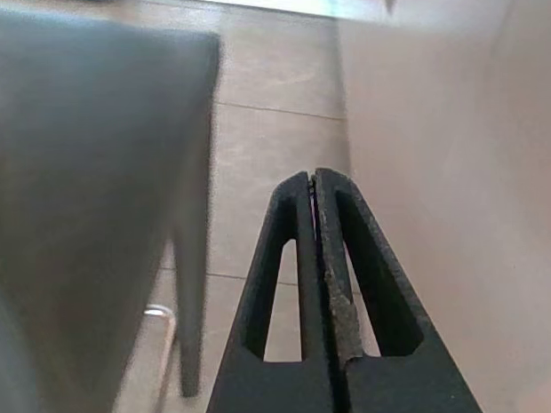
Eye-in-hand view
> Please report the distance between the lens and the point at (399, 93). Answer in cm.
Roughly 84.5 cm from the viewpoint.
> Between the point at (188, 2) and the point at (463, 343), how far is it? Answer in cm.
I'd say 175.4 cm.
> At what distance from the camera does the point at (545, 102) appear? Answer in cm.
The camera is 38.6 cm from the point at (545, 102).
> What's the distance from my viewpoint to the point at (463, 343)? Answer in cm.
It's 46.5 cm away.
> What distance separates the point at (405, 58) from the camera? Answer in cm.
That's 83.6 cm.
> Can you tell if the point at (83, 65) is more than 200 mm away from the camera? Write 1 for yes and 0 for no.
1
